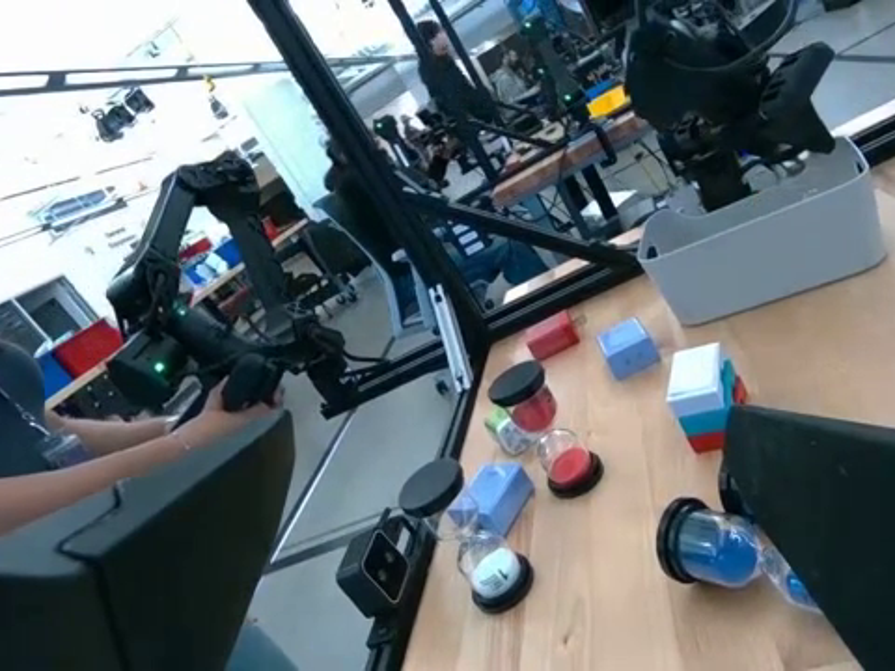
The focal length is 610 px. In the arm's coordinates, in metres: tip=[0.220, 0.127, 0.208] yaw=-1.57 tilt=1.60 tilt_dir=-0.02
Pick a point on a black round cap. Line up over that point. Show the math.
Black round cap: at (431, 487)
Going straight down, the gripper lands: below the picture
Offset right in the picture ~ -0.109 m
Offset up in the picture ~ 0.234 m
Picture right, in the arm's axes = (cos(yaw), sin(yaw)) = (cos(-1.57), sin(-1.57)) = (0.001, -1.000)
Picture up, in the arm's axes = (-sin(yaw), cos(yaw)) = (1.000, 0.001)
Move = offset right * picture right + offset up * picture up = -0.109 * (0.001, -1.000) + 0.234 * (1.000, 0.001) = (0.234, 0.109) m
Goal = tip + move = (0.220, 0.127) + (0.234, 0.109) = (0.454, 0.236) m
Distance to move = sqrt(0.234**2 + 0.109**2) = 0.258 m
Lined up to begin with (within 0.02 m)? 0.258 >= 0.02, so no
